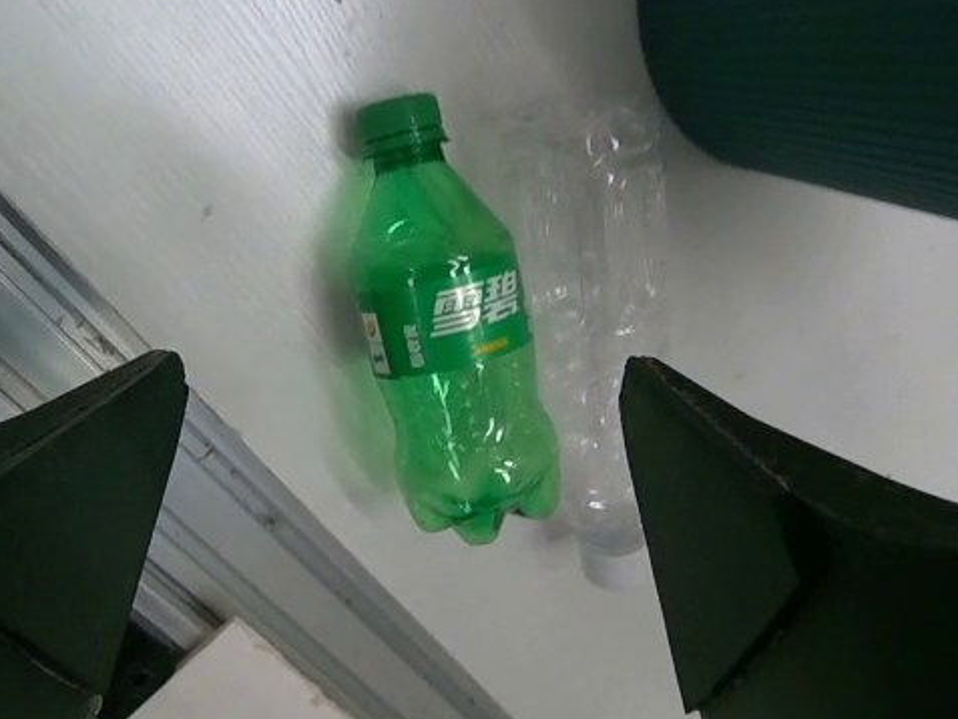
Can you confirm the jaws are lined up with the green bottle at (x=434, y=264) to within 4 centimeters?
no

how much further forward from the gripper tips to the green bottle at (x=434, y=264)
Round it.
9 centimeters

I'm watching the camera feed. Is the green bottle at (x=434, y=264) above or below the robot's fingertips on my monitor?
above

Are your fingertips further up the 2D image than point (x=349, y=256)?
no

